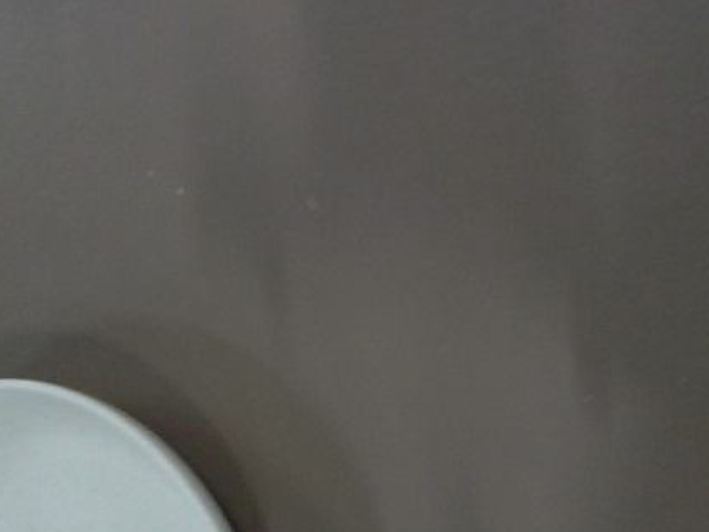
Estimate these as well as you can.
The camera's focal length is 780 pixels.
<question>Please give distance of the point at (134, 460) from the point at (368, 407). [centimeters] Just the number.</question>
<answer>9.4</answer>
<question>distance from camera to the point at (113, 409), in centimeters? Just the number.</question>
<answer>27.5</answer>
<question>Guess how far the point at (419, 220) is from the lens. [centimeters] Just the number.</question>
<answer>24.2</answer>
